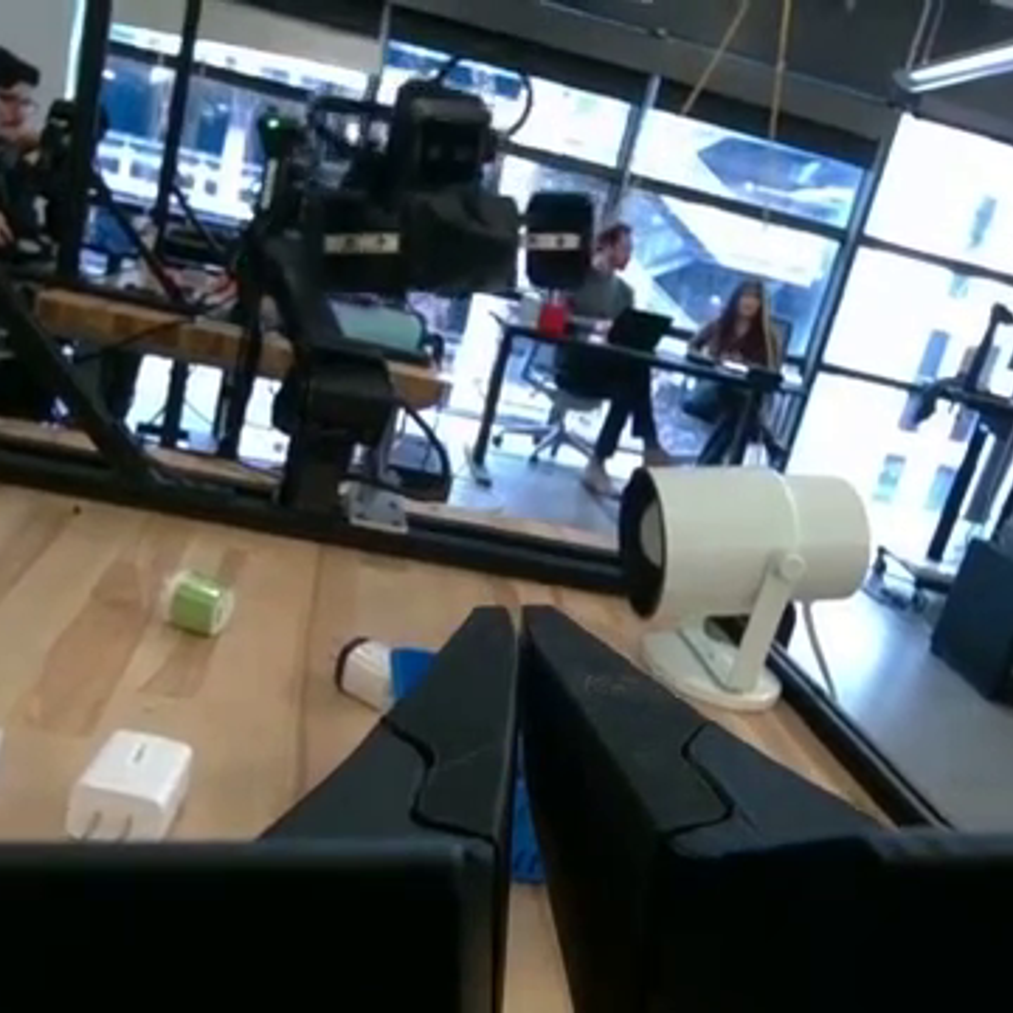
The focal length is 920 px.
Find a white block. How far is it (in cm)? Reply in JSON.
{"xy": [128, 792], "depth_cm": 37.0}
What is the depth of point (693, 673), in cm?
65.6
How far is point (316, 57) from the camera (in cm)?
358.4
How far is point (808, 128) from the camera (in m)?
3.984
